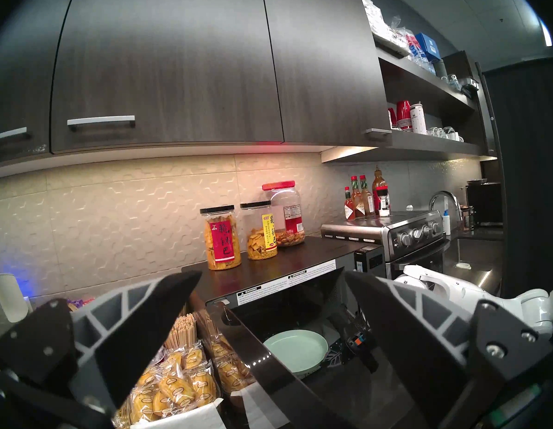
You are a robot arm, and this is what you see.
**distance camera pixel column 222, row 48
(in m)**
0.44 m.

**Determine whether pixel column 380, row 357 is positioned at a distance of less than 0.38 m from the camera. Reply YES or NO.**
NO.

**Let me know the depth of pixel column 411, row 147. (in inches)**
36 in.

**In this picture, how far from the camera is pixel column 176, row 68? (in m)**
0.40 m.

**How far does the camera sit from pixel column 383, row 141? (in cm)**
74 cm.

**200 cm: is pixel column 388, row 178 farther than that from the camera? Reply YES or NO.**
NO.

